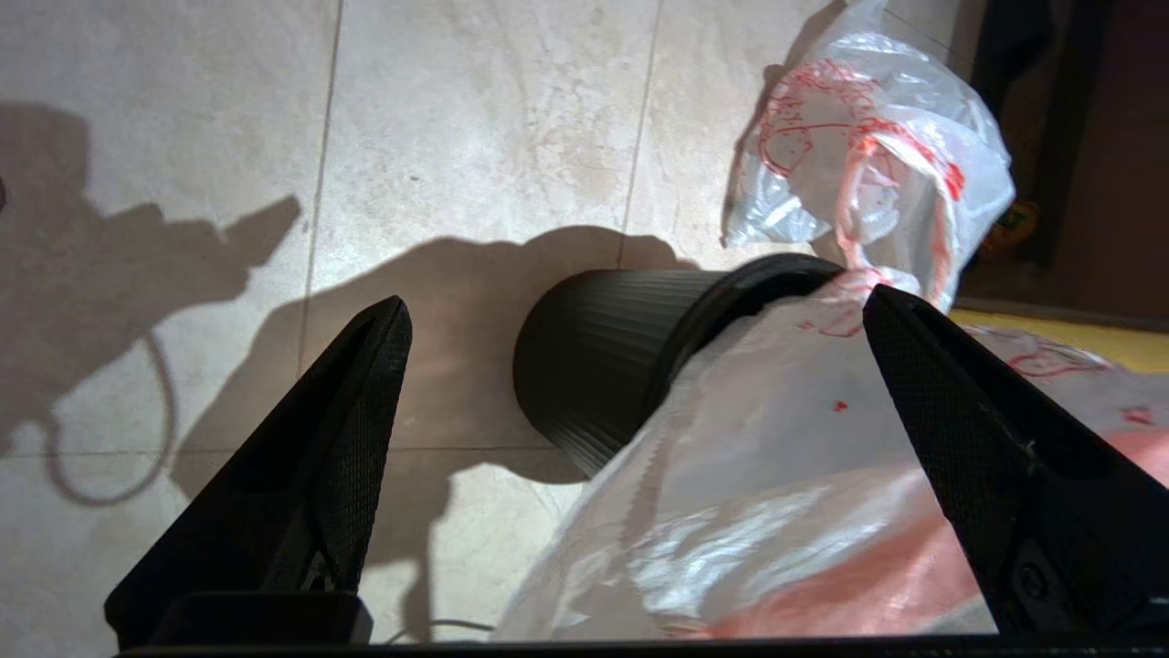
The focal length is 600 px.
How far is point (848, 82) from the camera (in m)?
0.625
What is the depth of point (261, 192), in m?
0.478
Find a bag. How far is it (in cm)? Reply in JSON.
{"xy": [874, 158], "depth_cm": 57.6}
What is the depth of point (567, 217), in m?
0.620
